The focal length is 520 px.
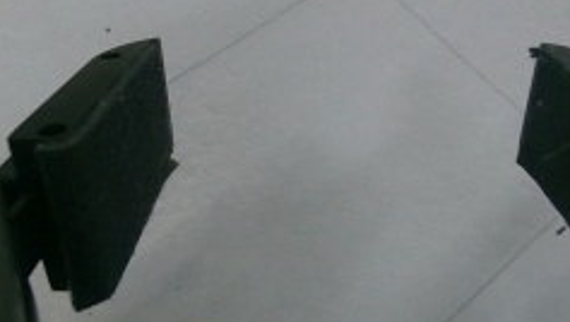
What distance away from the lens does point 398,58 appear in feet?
0.48

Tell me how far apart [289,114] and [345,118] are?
0.01m

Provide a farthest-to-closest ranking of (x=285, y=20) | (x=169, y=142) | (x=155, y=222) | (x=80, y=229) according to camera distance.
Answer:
(x=285, y=20), (x=155, y=222), (x=169, y=142), (x=80, y=229)

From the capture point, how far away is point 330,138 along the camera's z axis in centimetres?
13.8

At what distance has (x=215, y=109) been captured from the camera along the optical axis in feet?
0.47

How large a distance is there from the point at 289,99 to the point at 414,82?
0.115ft

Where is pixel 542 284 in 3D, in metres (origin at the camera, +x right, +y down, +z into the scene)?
(0.060, 0.029, 0.120)

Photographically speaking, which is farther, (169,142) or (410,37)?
(410,37)

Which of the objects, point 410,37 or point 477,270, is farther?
point 410,37

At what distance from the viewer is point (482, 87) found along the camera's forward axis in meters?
0.14

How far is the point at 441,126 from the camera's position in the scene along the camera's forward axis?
0.14 metres

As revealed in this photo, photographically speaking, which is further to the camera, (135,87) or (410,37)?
(410,37)

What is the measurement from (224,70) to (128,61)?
2.10 inches

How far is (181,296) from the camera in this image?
12.4 centimetres

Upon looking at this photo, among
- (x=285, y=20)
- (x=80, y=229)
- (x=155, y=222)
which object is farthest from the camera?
(x=285, y=20)

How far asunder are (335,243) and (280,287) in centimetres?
1.7

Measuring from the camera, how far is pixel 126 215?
9.1 cm

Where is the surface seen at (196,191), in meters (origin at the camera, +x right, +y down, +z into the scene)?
(-0.022, 0.007, 0.134)

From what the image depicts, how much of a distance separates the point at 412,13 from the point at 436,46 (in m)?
0.01

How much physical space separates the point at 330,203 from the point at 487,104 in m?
0.05

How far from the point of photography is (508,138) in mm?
134

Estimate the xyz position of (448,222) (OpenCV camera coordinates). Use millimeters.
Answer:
(40, 15, 127)

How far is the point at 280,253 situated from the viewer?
12.7cm
